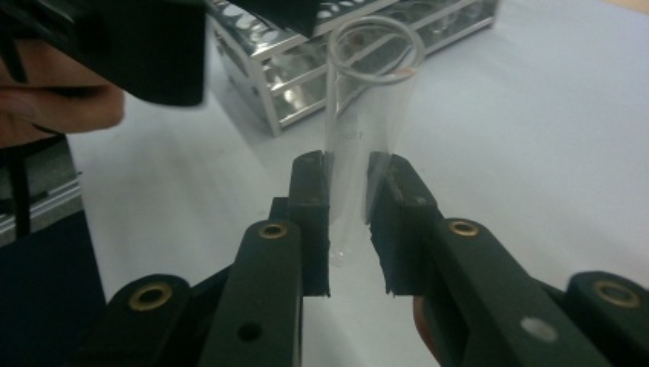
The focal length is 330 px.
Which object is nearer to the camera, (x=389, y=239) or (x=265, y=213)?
(x=389, y=239)

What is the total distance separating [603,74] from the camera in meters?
0.266

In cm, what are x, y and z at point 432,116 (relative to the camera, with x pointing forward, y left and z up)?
(25.7, -8.4, 5.1)

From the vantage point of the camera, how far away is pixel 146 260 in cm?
20.9

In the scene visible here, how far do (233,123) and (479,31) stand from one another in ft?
0.815

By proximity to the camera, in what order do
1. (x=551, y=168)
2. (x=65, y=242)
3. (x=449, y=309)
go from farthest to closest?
(x=65, y=242), (x=551, y=168), (x=449, y=309)

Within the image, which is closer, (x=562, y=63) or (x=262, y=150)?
(x=262, y=150)

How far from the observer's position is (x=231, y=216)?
22.3 cm

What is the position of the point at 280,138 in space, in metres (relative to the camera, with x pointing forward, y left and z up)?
(0.261, 0.034, 0.035)

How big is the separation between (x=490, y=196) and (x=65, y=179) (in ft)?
4.440

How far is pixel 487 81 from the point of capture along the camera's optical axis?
0.901ft

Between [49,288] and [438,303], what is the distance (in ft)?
0.962

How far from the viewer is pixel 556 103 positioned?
0.252 m

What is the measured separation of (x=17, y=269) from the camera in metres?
0.257

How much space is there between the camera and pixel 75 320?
23.1cm

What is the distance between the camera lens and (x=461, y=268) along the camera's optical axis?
6.1cm

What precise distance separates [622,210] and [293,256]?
0.224 metres
